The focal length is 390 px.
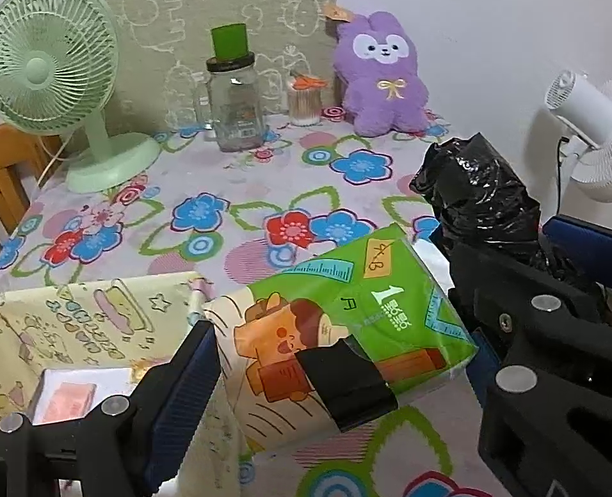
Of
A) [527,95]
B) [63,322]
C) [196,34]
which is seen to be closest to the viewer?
[63,322]

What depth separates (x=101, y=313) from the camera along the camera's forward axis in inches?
9.71

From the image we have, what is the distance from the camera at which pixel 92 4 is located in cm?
35.8

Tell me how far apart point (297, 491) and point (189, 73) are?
0.645 m

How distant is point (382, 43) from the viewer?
0.553m

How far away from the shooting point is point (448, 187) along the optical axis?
0.378 feet

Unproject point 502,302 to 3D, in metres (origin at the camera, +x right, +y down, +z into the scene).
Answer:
(0.048, 0.014, 0.088)

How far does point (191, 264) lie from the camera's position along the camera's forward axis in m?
0.394

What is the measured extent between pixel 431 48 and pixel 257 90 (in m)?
0.349

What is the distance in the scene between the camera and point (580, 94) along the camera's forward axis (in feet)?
1.787

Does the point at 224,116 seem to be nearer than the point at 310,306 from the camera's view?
No

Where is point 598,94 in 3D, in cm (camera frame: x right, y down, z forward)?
(54.6, -28.5, 54.7)

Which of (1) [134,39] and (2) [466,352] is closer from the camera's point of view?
(2) [466,352]

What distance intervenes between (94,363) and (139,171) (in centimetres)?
36.7

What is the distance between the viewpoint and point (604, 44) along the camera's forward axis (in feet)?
2.084

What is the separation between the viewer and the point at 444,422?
0.243 metres

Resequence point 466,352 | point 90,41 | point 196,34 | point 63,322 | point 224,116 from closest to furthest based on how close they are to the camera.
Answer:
point 466,352, point 63,322, point 90,41, point 224,116, point 196,34

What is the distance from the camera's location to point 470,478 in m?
0.208

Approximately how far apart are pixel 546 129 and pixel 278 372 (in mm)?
934

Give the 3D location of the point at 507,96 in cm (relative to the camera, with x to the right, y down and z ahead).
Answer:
(42.8, -32.2, 71.6)

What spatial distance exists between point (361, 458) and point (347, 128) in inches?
19.81

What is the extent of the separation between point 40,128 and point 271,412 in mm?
536

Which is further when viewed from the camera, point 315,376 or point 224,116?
point 224,116
